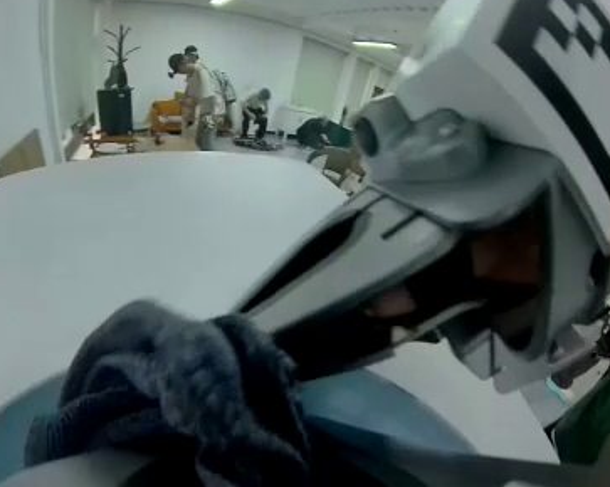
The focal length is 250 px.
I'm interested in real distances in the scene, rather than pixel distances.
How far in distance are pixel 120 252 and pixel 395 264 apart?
0.24m

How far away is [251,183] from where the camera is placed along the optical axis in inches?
15.11

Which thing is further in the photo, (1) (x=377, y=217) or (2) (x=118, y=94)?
(2) (x=118, y=94)

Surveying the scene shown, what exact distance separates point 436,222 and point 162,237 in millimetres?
248

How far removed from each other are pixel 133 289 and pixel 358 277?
0.19 meters

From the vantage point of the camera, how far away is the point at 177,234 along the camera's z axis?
0.817ft

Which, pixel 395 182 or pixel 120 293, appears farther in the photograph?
pixel 120 293

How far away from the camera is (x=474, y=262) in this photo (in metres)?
0.07

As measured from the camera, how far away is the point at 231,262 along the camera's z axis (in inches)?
9.10

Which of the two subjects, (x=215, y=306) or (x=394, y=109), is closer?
(x=394, y=109)

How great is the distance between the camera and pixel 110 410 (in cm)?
5.4

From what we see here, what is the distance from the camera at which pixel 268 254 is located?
0.25 m

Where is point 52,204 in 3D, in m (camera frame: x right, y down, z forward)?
(-0.324, -0.069, 0.243)

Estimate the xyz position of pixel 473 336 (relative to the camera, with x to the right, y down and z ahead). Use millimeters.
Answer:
(71, 35, 93)

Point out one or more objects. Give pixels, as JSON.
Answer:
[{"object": "dark cloth", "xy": [187, 434]}]

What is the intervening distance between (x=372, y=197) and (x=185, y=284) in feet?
0.54

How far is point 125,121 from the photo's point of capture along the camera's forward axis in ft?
7.47

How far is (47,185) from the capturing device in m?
0.28
